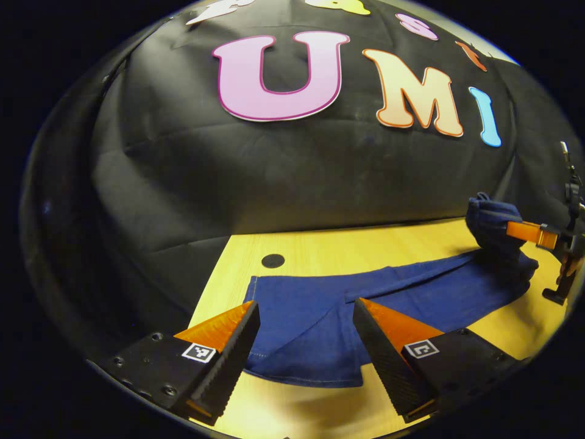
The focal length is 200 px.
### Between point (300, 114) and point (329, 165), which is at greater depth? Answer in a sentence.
Comparing how far point (300, 114) and point (329, 165) are from the camera, the farther is point (329, 165).

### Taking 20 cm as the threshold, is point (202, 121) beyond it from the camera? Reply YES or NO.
YES

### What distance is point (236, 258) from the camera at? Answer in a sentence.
Point (236, 258) is at a depth of 45.6 cm.

